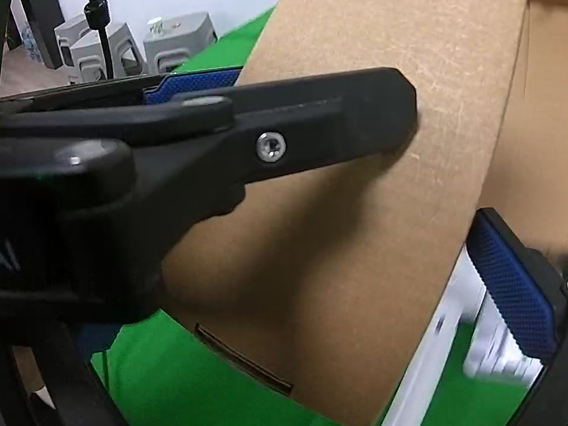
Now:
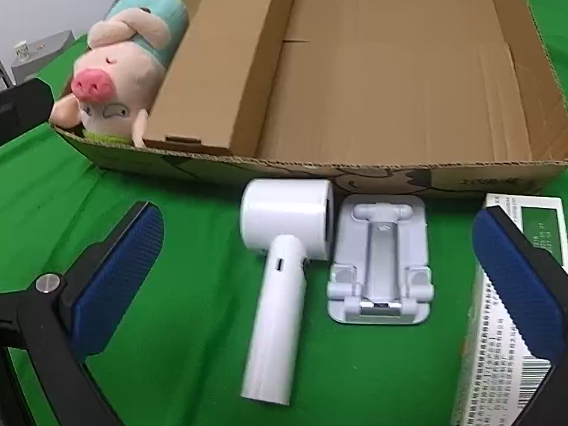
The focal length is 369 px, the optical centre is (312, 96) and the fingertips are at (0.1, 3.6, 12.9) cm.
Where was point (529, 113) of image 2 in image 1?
out of view
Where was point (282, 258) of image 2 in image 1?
[444, 324]
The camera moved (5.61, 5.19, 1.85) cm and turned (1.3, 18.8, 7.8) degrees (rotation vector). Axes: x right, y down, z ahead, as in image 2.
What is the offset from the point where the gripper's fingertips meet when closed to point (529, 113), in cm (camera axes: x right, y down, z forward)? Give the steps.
Match in image 1: out of view, so can't triangulate
Estimated depth ~ 28.6 cm
Right of the camera ~ 19.2 cm
Down from the camera ~ 1.5 cm
From the fingertips = (right, down, depth) - fingertips = (19.2, 1.5, 28.6) - (0.1, 3.6, 12.9) = (19.1, -2.1, 15.7) cm
Would closing now pinch that exact spot? no
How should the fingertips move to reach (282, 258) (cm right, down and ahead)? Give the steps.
Match in image 1: (444, 324)
Lens distortion: too large to triangulate
Estimated depth ~ 20.2 cm
Right of the camera ~ -1.7 cm
Down from the camera ~ 9.5 cm
From the fingertips = (right, down, depth) - fingertips = (-1.7, 9.5, 20.2) - (0.1, 3.6, 12.9) = (-1.8, 5.9, 7.3) cm
Would closing now pinch that exact spot? no
